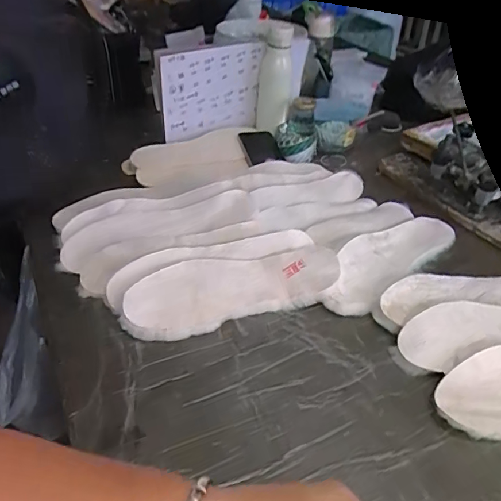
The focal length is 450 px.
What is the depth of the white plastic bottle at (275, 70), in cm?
90.2
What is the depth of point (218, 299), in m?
0.571
